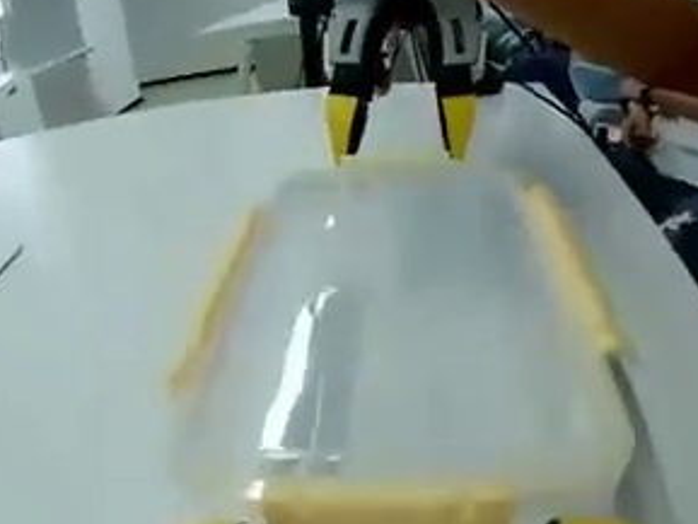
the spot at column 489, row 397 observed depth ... 22.0 centimetres.
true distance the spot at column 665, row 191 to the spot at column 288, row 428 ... 102.9 centimetres.
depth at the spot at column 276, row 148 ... 54.7 centimetres.
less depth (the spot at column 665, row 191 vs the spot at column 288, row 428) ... The spot at column 288, row 428.
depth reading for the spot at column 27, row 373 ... 27.9 centimetres.
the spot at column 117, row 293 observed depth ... 34.3 centimetres.
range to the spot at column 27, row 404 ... 25.6 centimetres.
